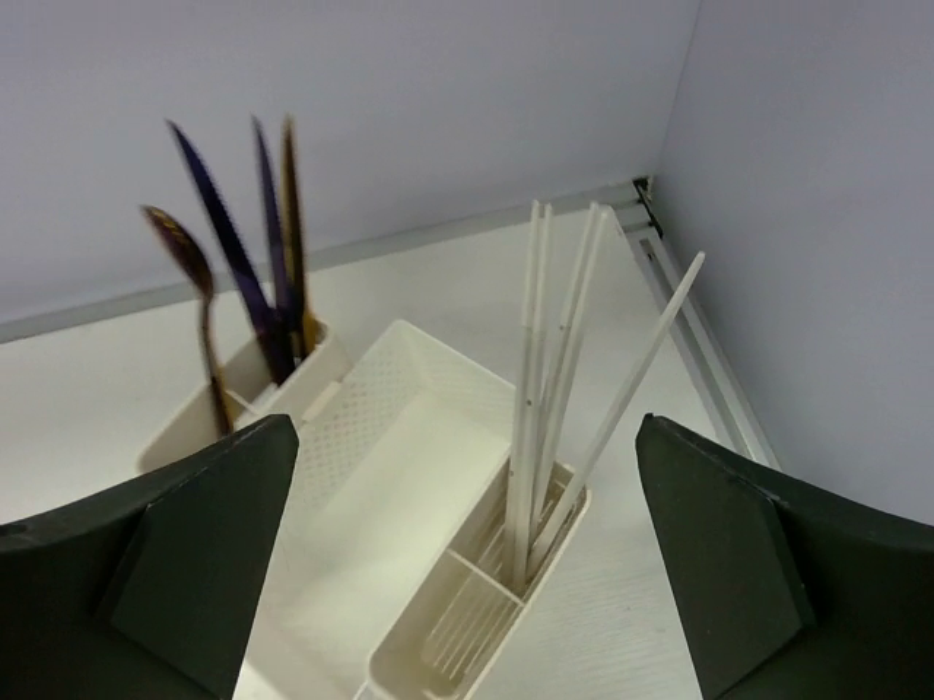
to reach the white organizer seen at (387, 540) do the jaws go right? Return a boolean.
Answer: false
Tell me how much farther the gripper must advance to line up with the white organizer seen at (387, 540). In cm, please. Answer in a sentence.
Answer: Looking down the gripper's axis, the fingertips are behind the white organizer seen at (387, 540) by 7.7 cm.
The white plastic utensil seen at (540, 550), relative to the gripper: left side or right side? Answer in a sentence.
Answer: The side of the gripper that the white plastic utensil seen at (540, 550) is on is the right.
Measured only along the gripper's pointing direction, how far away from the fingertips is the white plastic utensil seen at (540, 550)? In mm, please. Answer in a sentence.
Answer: In the pointing direction, the distance still to close between the jaws and the white plastic utensil seen at (540, 550) is 26 mm.
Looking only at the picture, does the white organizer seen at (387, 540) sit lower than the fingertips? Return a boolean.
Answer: True.
